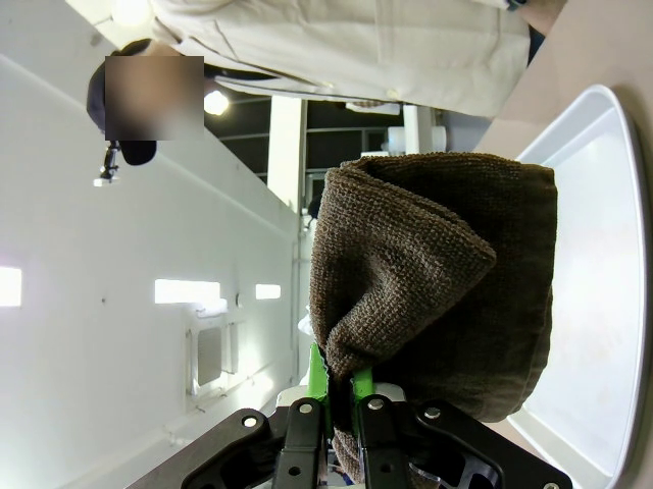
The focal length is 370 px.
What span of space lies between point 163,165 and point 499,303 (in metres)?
2.87

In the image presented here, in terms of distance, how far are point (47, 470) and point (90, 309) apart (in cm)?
99.0

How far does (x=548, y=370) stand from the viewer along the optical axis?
1.220ft

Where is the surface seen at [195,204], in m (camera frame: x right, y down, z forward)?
(-1.049, -0.440, 3.025)

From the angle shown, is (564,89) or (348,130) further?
(348,130)

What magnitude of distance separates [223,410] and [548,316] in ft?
11.51

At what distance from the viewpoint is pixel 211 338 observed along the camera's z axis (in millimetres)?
3142

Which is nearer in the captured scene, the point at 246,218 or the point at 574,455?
the point at 574,455

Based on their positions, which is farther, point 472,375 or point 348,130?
point 348,130

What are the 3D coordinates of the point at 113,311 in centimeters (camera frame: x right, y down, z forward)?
(-127.6, 34.4, 206.1)

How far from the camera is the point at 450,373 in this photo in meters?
0.13

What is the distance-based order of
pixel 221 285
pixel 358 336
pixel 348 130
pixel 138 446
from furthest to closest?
1. pixel 348 130
2. pixel 221 285
3. pixel 138 446
4. pixel 358 336

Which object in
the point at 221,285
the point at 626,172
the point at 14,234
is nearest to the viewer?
the point at 626,172

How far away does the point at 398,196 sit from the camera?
0.11 meters

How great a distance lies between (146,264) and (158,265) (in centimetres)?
14.1

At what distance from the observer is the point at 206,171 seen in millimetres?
3207

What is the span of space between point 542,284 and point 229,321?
3519 millimetres

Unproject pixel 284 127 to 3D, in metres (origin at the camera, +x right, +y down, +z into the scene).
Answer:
(-0.523, -1.922, 5.342)

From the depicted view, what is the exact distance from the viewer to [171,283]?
2660 mm

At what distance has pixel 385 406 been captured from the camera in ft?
0.32

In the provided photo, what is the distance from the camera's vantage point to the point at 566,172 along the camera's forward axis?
0.34 meters

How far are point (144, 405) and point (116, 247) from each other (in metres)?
1.09

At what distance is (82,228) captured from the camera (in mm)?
1853
